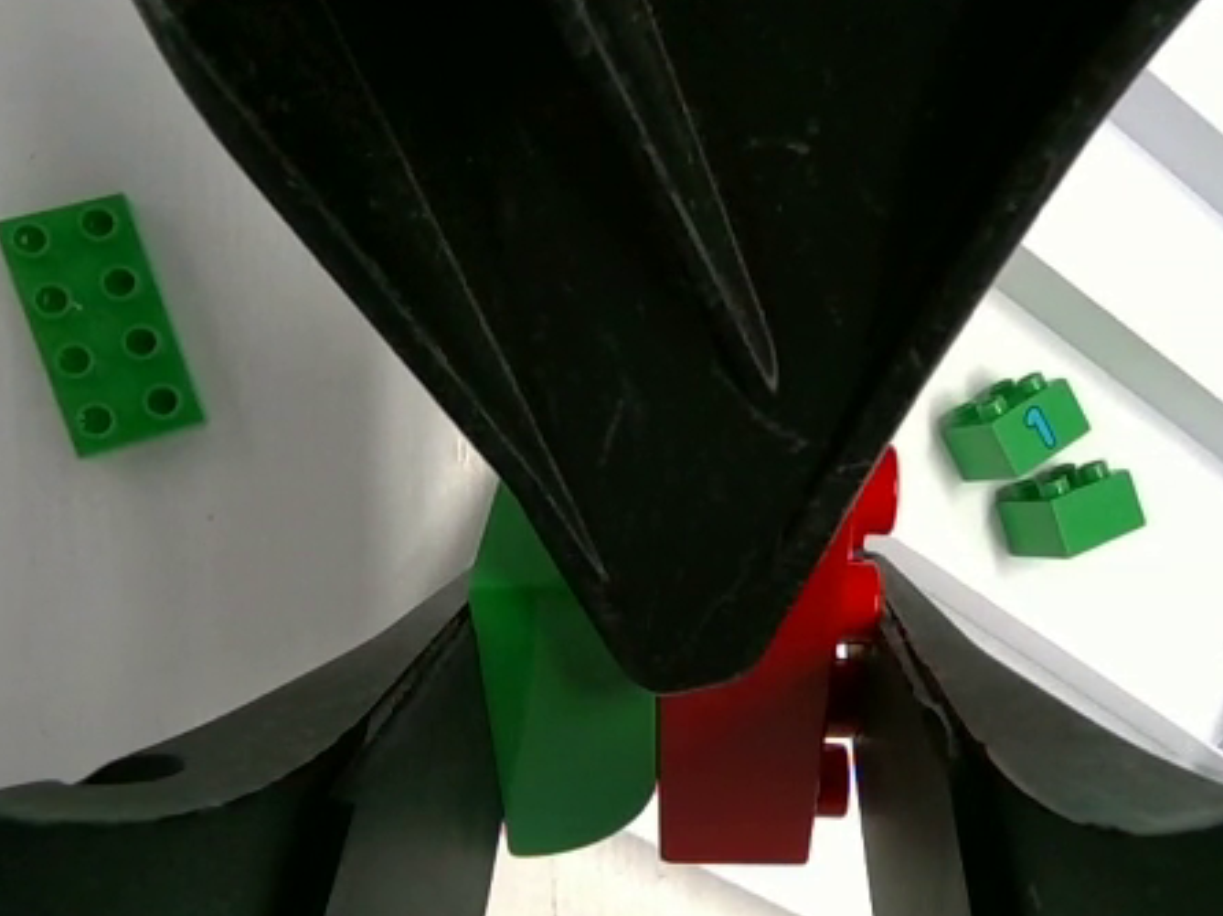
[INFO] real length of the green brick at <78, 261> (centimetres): 6
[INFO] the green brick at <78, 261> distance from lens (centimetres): 27
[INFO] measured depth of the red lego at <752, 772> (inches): 5
